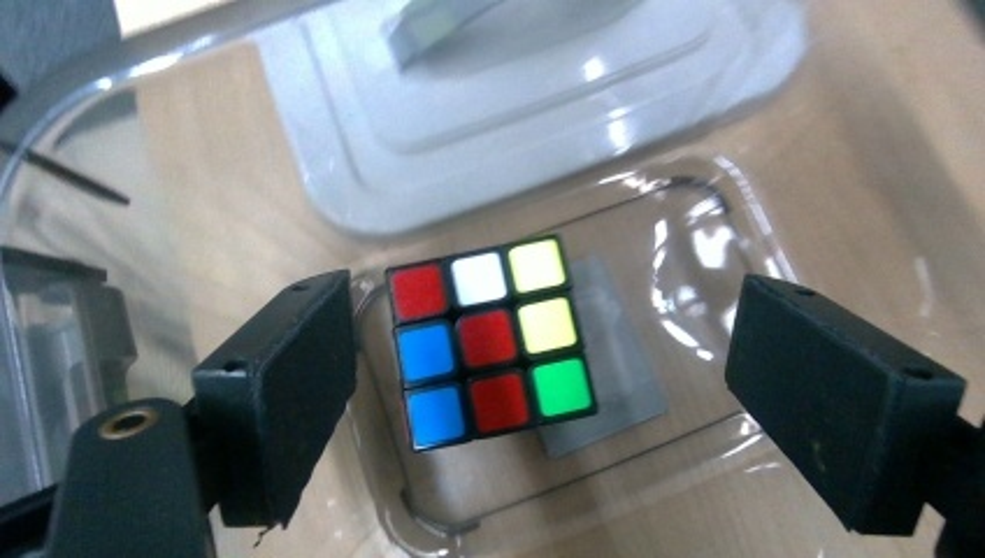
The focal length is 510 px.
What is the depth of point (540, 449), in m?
0.200
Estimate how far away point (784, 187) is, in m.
0.223
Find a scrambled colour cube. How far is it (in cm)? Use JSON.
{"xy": [495, 342], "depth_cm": 15.0}
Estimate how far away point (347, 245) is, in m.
0.218
